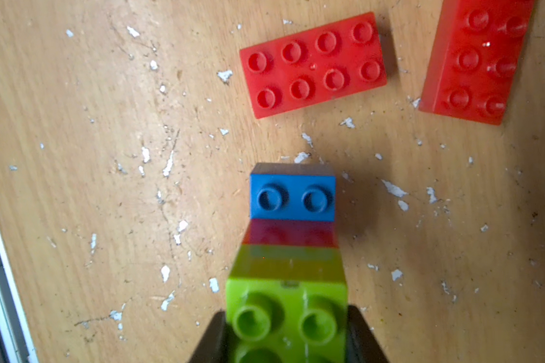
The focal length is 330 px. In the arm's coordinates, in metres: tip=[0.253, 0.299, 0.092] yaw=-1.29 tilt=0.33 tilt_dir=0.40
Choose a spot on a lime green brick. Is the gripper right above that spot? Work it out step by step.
Lime green brick: at (287, 284)
Spot straight below the gripper: (277, 327)
Gap right in the picture ≈ 0.003 m
Gap up in the picture ≈ 0.020 m
Picture right, in the arm's axes = (cos(yaw), sin(yaw)) = (cos(-1.29), sin(-1.29)) = (0.277, -0.961)
Picture up, in the arm's axes = (-sin(yaw), cos(yaw)) = (0.961, 0.277)
Move = gap right × picture right + gap up × picture up = 0.003 × (0.277, -0.961) + 0.020 × (0.961, 0.277) = (0.020, 0.003) m
New position = tip + move = (0.253, 0.299) + (0.020, 0.003) = (0.273, 0.302) m
Distance to move = √(0.020² + 0.003²) = 0.02022 m
Lined up (within 0.02 m)? 0.02022 ≥ 0.02, so no
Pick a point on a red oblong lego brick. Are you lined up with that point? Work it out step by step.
Red oblong lego brick: at (323, 64)
Spot straight below the gripper: (277, 327)
Gap right in the picture ≈ 0.017 m
Gap up in the picture ≈ 0.076 m
Picture right, in the arm's axes = (cos(yaw), sin(yaw)) = (cos(-1.29), sin(-1.29)) = (0.277, -0.961)
Picture up, in the arm's axes = (-sin(yaw), cos(yaw)) = (0.961, 0.277)
Move = gap right × picture right + gap up × picture up = 0.017 × (0.277, -0.961) + 0.076 × (0.961, 0.277) = (0.078, 0.005) m
New position = tip + move = (0.253, 0.299) + (0.078, 0.005) = (0.331, 0.304) m
Distance to move = √(0.078² + 0.005²) = 0.078 m
Lined up (within 0.02 m)? 0.078 ≥ 0.02, so no
